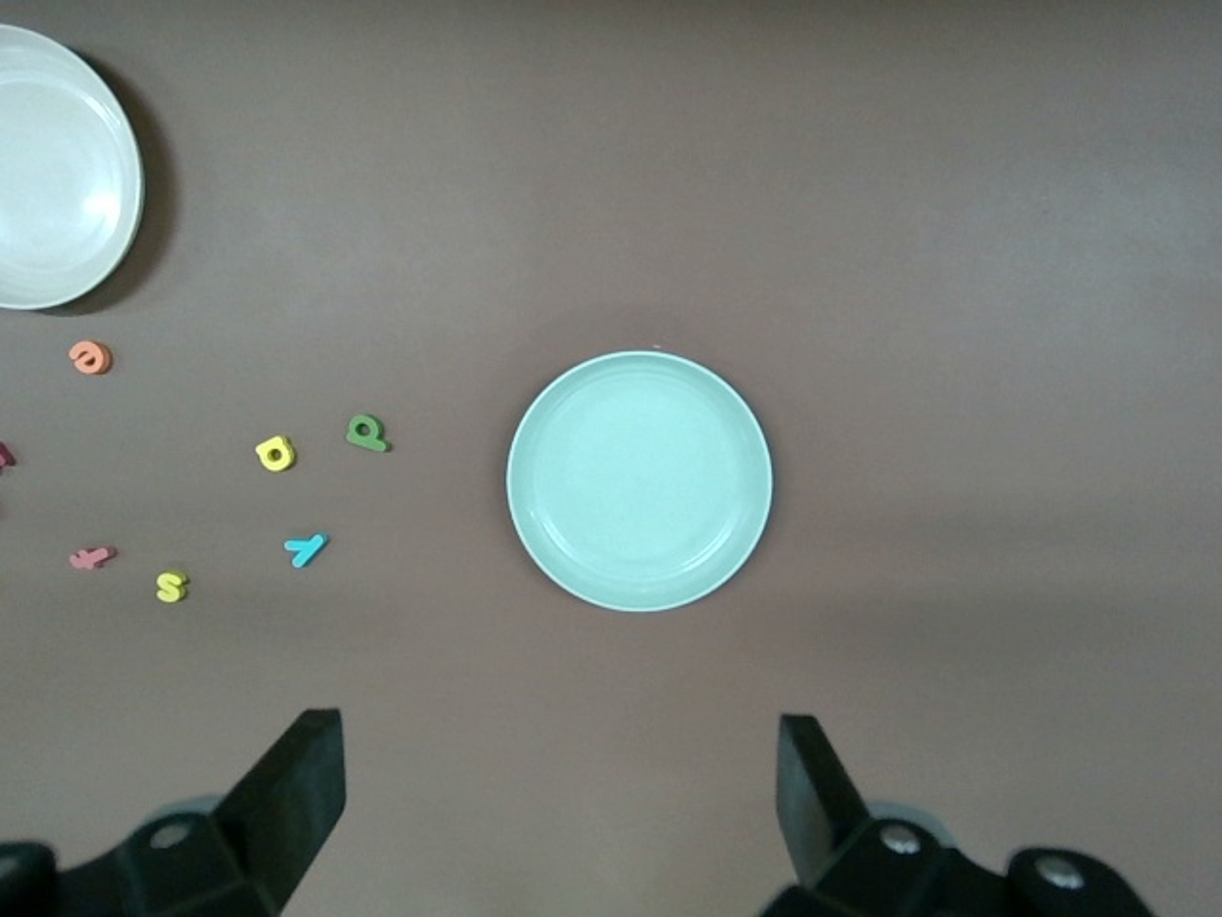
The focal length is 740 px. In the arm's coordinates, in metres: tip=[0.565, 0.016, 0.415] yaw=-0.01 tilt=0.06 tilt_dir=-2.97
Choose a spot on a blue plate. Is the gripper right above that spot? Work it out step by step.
Blue plate: at (638, 482)
Where the gripper would land: (627, 471)
Offset right in the picture ≈ 0.008 m
Offset up in the picture ≈ -0.009 m
Picture right, in the arm's axes = (cos(yaw), sin(yaw)) = (cos(-0.01), sin(-0.01)) = (1.000, -0.010)
Picture up, in the arm's axes = (-sin(yaw), cos(yaw)) = (0.010, 1.000)
Move = offset right × picture right + offset up × picture up = 0.008 × (1.000, -0.010) + (-0.009) × (0.010, 1.000) = (0.008, -0.009) m
Goal = tip + move = (0.565, 0.016) + (0.008, -0.009) = (0.573, 0.007) m
Distance to move = √(0.008² + (-0.009)²) = 0.012 m
Lined up (within 0.02 m)? 0.012 < 0.02, so yes
